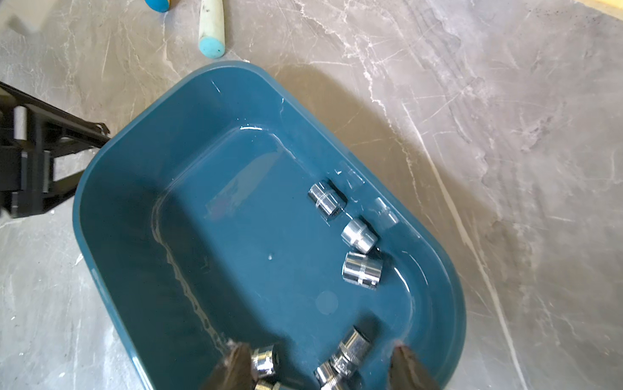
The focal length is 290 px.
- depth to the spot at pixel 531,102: 24.2 cm.
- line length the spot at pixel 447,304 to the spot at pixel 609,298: 13.1 cm.
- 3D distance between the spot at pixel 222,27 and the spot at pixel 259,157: 15.1 cm.
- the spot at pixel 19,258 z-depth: 27.3 cm.
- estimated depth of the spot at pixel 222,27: 30.7 cm.
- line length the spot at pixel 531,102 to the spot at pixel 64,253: 43.5 cm.
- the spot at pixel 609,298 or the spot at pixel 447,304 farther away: The spot at pixel 609,298.
